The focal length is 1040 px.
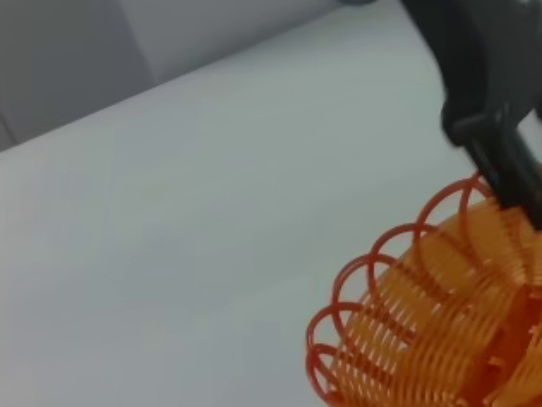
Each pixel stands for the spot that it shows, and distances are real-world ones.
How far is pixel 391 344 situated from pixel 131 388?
0.149 meters

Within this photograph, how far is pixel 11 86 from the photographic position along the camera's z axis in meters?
1.241

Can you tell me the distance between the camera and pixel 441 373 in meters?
0.457

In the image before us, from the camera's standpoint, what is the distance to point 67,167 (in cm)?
84.5

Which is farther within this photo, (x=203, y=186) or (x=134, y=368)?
(x=203, y=186)

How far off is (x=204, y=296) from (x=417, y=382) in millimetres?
179

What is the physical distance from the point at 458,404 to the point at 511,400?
27mm

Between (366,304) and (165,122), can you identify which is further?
(165,122)

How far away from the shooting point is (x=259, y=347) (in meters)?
0.537

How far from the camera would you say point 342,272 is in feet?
1.742

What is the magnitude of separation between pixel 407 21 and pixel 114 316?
0.382 m

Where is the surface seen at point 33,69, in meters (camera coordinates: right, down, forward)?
(-0.270, -0.153, 1.238)

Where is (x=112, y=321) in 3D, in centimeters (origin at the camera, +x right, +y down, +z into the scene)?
(-9.1, 6.9, 61.4)

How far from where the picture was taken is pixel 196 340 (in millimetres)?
564

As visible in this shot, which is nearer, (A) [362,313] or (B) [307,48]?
(A) [362,313]

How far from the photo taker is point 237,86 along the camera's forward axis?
2.836 ft

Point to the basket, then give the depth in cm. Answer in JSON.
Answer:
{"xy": [491, 323], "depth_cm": 47.1}

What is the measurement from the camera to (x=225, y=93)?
2.830 feet
